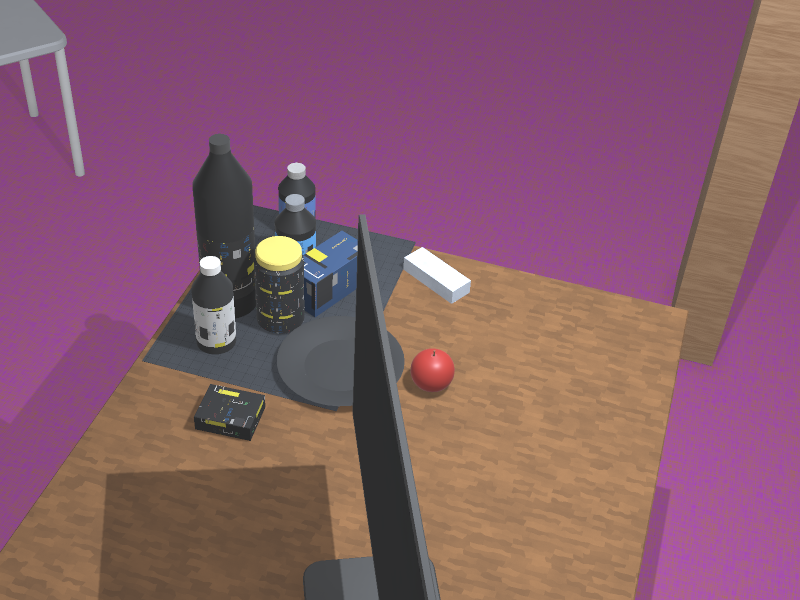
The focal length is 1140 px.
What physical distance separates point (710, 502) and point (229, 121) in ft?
6.51

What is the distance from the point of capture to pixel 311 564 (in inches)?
57.43

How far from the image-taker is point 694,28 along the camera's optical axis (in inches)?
171.64

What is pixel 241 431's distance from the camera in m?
1.61

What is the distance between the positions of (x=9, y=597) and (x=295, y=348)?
0.55 metres

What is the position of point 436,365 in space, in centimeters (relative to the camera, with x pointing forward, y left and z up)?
(167.1, -5.4, -9.6)

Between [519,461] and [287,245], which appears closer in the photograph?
[519,461]

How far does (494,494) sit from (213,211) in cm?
57.5

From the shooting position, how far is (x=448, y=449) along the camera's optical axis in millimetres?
1627

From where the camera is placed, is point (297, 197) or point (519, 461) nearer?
point (519, 461)

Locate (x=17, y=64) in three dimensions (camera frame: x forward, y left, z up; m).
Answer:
(3.926, 1.322, 0.814)

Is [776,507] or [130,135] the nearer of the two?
[776,507]

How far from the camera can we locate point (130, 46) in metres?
4.05

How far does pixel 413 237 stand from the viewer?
3.32 m

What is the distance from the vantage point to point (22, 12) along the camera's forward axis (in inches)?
128.62

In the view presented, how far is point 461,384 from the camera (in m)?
1.73

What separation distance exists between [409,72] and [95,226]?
4.296 feet
